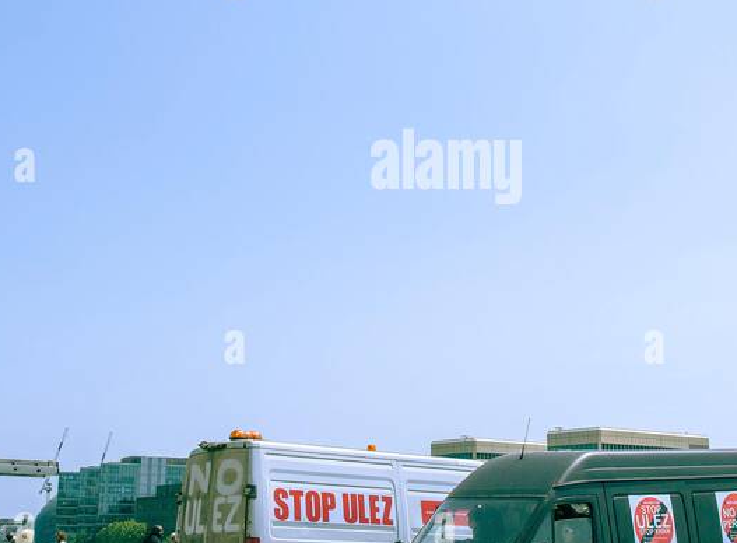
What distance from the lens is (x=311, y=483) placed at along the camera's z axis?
14942 millimetres

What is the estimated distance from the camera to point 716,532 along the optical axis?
12.6 metres

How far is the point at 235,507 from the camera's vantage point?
1448 centimetres

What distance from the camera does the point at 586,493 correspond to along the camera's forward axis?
11.6 meters

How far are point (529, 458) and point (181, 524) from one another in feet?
18.2

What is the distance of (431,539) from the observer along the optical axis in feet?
38.9

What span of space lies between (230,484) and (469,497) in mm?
3776

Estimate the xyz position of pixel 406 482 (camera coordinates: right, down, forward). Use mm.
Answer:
(543, 2891, 15967)

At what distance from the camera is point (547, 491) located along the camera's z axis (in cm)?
1137

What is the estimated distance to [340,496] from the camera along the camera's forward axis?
15.2 metres

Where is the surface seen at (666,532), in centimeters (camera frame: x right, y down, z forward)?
(316, 276, 1212)

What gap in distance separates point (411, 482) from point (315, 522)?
1.76m

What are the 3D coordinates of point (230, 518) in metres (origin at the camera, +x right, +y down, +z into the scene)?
(-1.68, 3.05, 14.52)

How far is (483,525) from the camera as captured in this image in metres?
11.5

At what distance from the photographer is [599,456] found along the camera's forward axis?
39.1 ft
